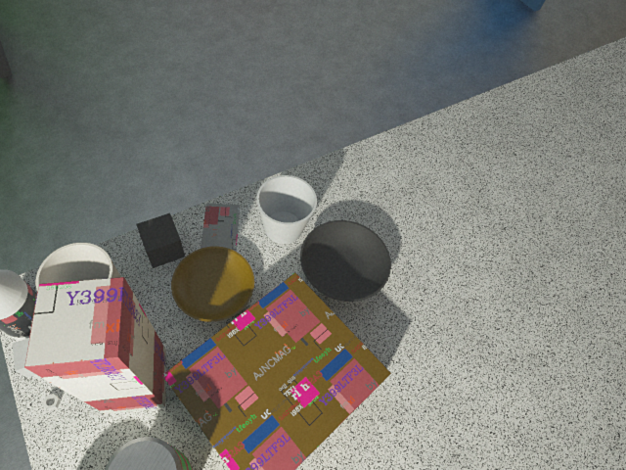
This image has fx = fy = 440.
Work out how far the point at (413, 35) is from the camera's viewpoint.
~208 centimeters.
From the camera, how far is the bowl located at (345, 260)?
~67 centimeters.
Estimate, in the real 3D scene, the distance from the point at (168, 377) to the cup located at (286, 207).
~31 centimeters.
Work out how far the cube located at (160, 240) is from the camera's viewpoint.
~60 centimeters.
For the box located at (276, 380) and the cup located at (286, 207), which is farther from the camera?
The cup.
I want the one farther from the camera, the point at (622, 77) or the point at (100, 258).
The point at (622, 77).
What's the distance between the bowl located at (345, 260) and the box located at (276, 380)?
~22 centimeters.
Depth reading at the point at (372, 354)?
~54 centimeters.
